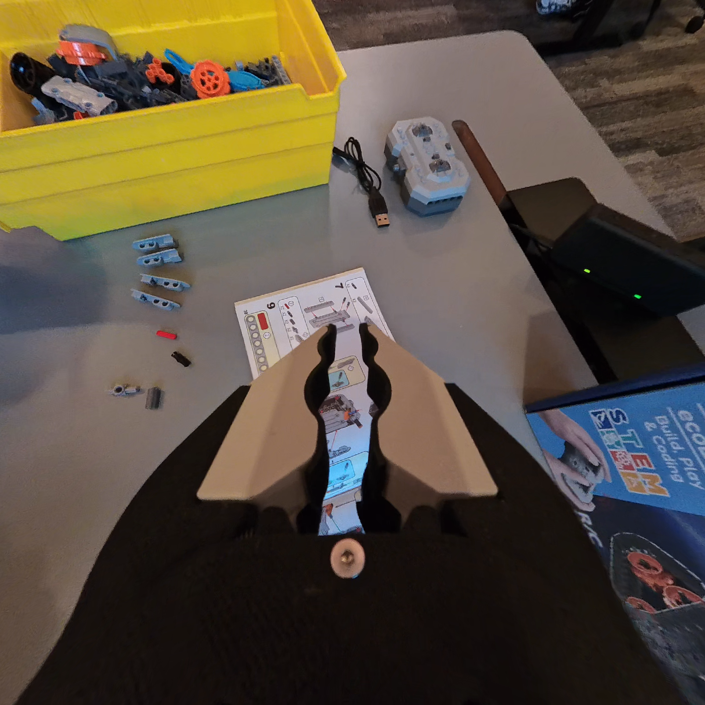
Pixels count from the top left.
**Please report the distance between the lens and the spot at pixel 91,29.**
approximately 0.28 m

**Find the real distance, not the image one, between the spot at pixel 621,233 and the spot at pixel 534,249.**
approximately 0.08 m

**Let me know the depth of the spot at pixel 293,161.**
approximately 0.27 m

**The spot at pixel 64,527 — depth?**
approximately 0.21 m

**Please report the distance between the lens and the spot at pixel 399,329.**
approximately 0.27 m

